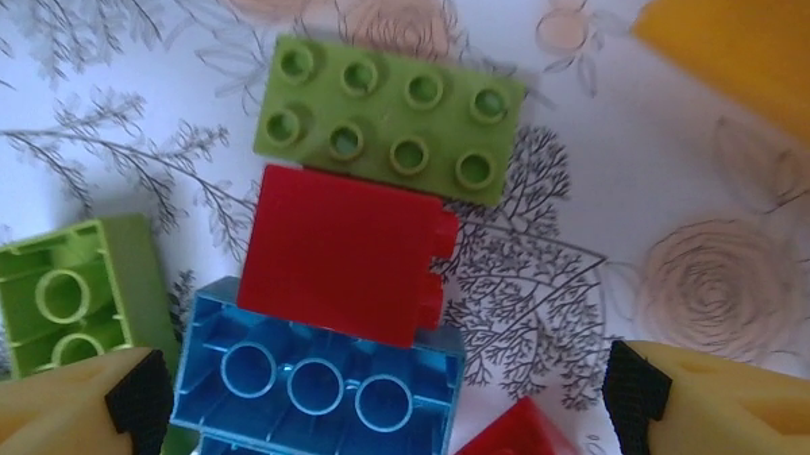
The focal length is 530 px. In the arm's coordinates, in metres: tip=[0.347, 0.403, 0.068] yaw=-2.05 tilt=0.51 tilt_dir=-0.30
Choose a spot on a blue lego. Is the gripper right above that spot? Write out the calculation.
Blue lego: pixel (292, 390)
Spot straight below the gripper: (394, 346)
Offset right in the image ≈ -0.024 m
Offset up in the image ≈ -0.012 m
Image right, in the arm's axes = (cos(yaw), sin(yaw)) = (cos(-2.05), sin(-2.05)) = (-0.461, -0.887)
Image up, in the arm's axes = (-sin(yaw), cos(yaw)) = (0.887, -0.461)
Move = offset right × image right + offset up × image up = -0.024 × (-0.461, -0.887) + (-0.012) × (0.887, -0.461) = (0.000, 0.027) m
Goal = tip + move = (0.347, 0.403) + (0.000, 0.027) = (0.347, 0.430) m
Length of the move = √(0.000² + 0.027²) = 0.027 m
Lined up (within 0.02 m)? 0.027 ≥ 0.02, so no
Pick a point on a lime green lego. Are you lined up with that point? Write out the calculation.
Lime green lego: pixel (385, 118)
Spot straight below the gripper: (394, 346)
Offset right in the image ≈ -0.003 m
Offset up in the image ≈ 0.051 m
Image right, in the arm's axes = (cos(yaw), sin(yaw)) = (cos(-2.05), sin(-2.05)) = (-0.461, -0.887)
Image up, in the arm's axes = (-sin(yaw), cos(yaw)) = (0.887, -0.461)
Move = offset right × image right + offset up × image up = -0.003 × (-0.461, -0.887) + 0.051 × (0.887, -0.461) = (0.047, -0.021) m
Goal = tip + move = (0.347, 0.403) + (0.047, -0.021) = (0.394, 0.382) m
Length of the move = √(0.047² + (-0.021)²) = 0.051 m
Lined up (within 0.02 m)? 0.051 ≥ 0.02, so no
